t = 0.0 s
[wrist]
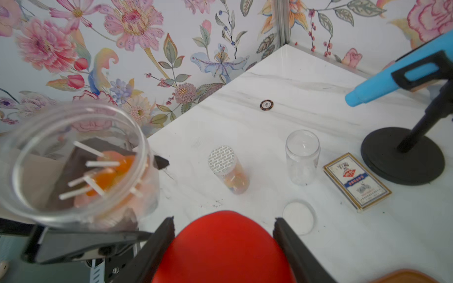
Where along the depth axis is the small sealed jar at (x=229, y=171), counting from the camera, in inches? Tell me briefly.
About 12.0 inches.

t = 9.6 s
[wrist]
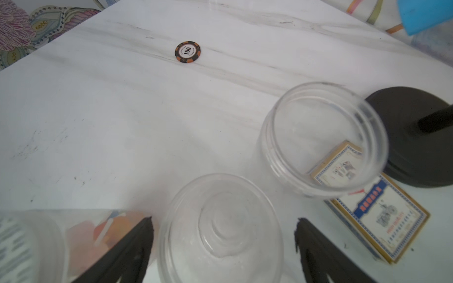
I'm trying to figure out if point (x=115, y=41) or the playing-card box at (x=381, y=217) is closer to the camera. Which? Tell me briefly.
The playing-card box at (x=381, y=217) is the nearer one.

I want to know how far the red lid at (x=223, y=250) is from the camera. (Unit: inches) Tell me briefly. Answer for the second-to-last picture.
3.0 inches or so.

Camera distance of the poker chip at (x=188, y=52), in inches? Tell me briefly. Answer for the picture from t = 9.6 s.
Maybe 9.8 inches.

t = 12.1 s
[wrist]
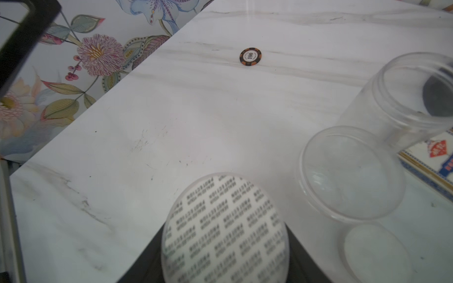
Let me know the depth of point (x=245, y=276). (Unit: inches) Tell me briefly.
It's about 2.6 inches away.

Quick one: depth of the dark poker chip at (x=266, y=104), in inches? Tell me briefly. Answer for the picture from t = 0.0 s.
It's about 19.9 inches away.

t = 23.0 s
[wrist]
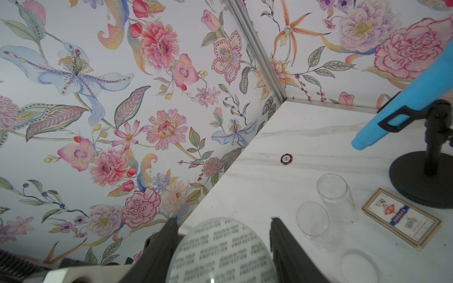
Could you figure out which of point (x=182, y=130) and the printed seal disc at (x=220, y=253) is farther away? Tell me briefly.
Point (x=182, y=130) is farther.

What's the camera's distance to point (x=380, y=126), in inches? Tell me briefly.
10.9 inches, roughly.

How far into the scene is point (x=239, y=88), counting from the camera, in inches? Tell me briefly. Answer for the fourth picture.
Estimated at 27.8 inches.

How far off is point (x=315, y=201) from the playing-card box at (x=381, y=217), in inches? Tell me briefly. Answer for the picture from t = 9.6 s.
That's roughly 2.1 inches.

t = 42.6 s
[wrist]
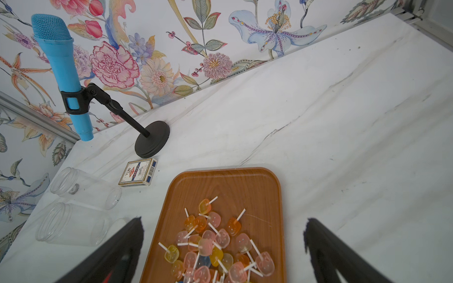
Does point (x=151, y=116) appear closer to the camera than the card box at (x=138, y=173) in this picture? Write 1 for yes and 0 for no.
0

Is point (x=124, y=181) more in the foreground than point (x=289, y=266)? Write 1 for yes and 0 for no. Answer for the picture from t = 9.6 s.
0

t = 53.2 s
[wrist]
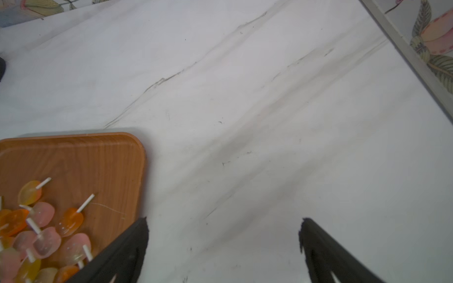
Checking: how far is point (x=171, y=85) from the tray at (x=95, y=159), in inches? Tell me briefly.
I get 4.8 inches.

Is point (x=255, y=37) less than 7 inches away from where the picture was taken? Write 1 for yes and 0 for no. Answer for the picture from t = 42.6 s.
0

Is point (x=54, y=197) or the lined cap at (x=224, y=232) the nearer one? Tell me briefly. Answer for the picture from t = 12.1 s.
It's the lined cap at (x=224, y=232).

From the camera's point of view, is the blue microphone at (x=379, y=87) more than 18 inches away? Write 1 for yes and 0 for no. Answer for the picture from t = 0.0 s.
0

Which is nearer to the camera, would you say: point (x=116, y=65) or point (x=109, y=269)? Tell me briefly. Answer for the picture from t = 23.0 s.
Should be point (x=109, y=269).

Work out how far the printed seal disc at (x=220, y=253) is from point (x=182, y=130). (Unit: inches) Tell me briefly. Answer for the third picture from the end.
They're about 23.4 inches apart.

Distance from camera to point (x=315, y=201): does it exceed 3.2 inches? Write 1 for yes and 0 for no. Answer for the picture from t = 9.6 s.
1

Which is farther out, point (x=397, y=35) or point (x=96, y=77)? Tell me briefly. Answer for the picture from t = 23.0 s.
Point (x=96, y=77) lies farther out.

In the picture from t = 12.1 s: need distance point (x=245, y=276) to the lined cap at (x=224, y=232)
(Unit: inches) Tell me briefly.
About 0.6 inches, straight-line.

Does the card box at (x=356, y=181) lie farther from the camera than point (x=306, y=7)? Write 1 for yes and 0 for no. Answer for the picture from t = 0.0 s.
0

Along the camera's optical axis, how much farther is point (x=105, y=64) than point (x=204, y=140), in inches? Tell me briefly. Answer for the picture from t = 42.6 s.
That's about 3.4 inches.

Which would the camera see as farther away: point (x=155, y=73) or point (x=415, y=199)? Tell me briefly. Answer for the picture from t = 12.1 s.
Point (x=155, y=73), I'd say.

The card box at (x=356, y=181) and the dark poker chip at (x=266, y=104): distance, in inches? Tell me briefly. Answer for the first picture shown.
About 11.3 inches apart.

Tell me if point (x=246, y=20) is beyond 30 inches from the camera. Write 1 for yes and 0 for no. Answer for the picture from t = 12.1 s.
0

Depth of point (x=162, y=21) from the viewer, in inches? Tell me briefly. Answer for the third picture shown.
Roughly 16.1 inches from the viewpoint.

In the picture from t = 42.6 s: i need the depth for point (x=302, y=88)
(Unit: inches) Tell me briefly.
That's 13.9 inches.

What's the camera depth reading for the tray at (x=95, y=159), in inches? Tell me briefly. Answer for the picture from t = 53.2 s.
The tray at (x=95, y=159) sits about 7.3 inches away.

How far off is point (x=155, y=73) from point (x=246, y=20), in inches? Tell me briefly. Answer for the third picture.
My estimate is 8.6 inches.

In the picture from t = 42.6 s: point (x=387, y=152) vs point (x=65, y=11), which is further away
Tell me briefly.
Point (x=65, y=11) is the more distant one.

